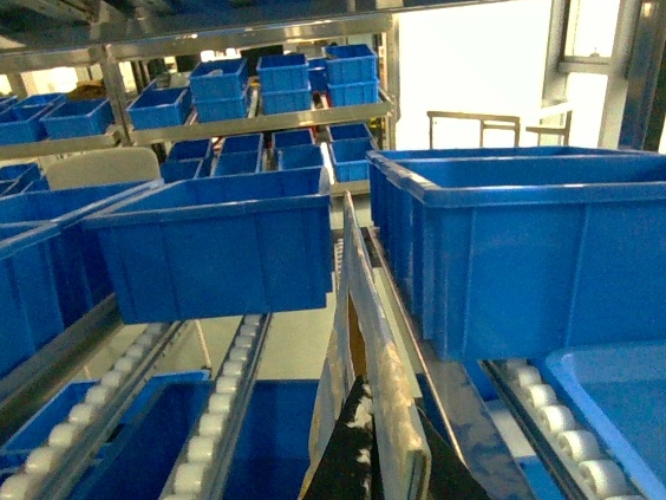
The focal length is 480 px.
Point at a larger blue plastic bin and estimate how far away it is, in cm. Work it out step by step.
Pixel: (241, 258)
Opposite edges: (106, 256), (329, 237)
Span in the image = √((329 - 106)² + (256 - 237)²) = 224 px
Physical span ≈ 31.3 cm
Depth = focal length × physical span / span in the image = 480 × 31.3 / 224 = 67.1 cm
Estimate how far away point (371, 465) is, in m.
0.077
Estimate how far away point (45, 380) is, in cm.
56.6
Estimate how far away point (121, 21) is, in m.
0.849
